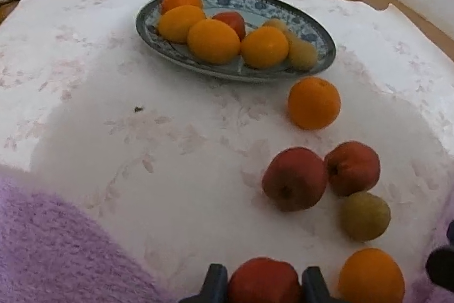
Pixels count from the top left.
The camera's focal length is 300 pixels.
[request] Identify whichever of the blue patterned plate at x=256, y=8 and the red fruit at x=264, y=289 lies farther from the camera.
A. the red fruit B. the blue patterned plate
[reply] B
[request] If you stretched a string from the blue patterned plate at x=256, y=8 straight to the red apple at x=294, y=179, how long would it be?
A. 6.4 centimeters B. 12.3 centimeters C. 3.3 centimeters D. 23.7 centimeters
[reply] D
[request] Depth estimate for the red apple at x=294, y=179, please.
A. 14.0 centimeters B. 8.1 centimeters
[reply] A
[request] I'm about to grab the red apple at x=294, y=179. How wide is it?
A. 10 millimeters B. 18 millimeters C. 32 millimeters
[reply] C
